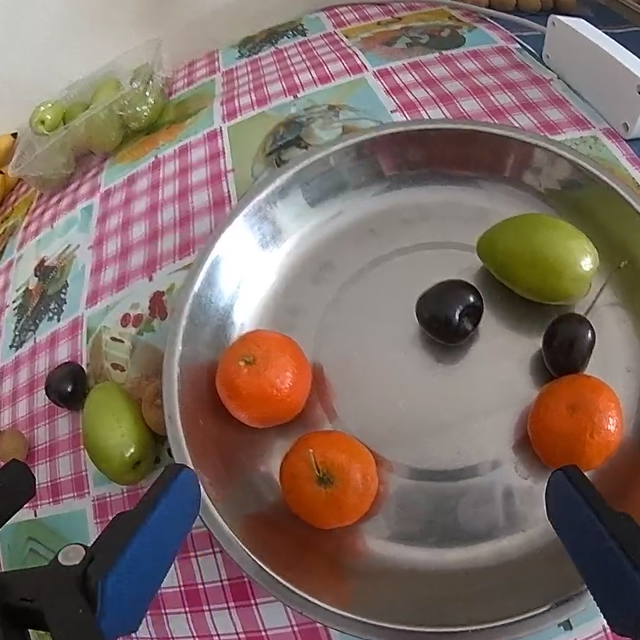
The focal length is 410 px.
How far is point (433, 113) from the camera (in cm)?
24.0
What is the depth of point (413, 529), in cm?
15.3
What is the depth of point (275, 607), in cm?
14.8
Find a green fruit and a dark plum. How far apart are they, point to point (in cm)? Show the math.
Green fruit: pixel (537, 255), depth ≈ 15.4 cm
Dark plum: pixel (451, 306), depth ≈ 16.1 cm
Gap across the image ≈ 4.1 cm
Depth gap = 16.1 - 15.4 = 0.7 cm
Total distance = √(gap across the image² + depth gap²) = √(4.1² + 0.7²) = 4.2 cm
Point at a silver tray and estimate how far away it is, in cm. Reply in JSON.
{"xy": [329, 255], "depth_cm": 20.7}
